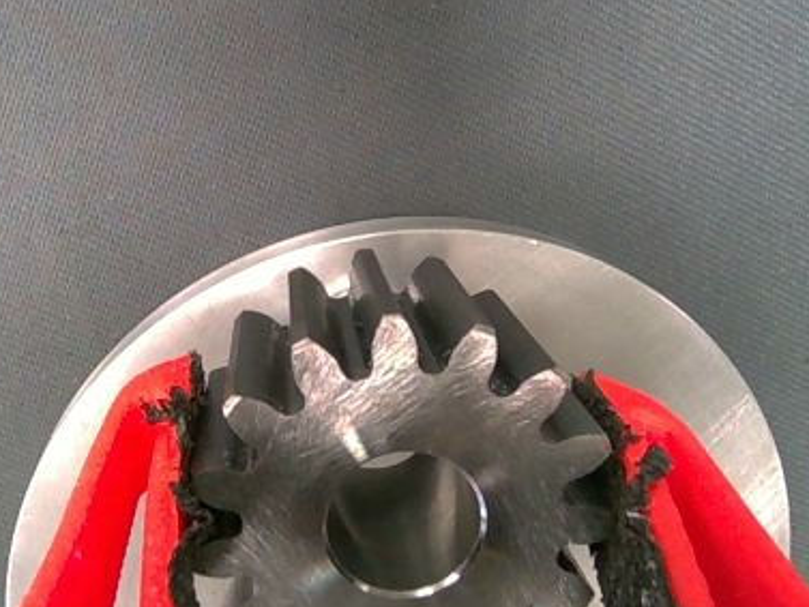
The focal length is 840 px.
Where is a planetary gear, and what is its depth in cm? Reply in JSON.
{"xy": [395, 496], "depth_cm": 8.3}
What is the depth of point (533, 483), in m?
0.08
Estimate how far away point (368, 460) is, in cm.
7.9
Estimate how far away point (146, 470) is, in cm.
8.1
